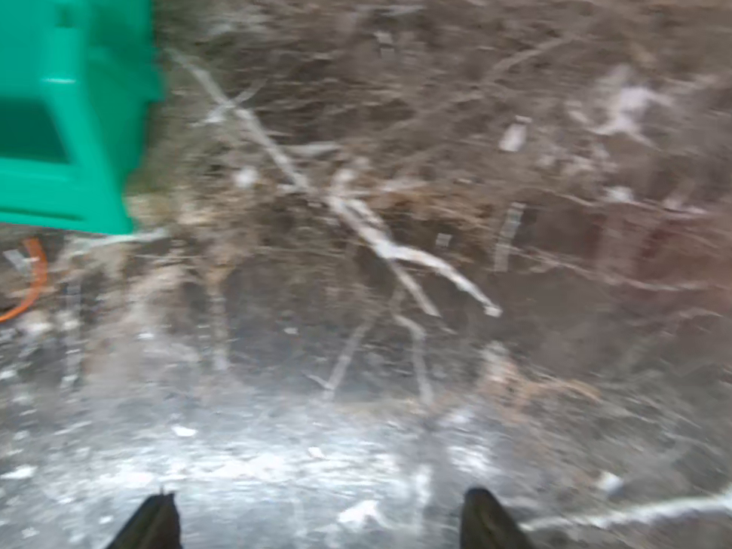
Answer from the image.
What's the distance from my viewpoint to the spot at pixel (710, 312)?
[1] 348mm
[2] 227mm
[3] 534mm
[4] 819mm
[2]
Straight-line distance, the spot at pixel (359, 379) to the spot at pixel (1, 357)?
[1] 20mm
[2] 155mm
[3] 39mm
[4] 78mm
[2]
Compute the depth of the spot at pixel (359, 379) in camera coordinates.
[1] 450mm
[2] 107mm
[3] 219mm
[3]
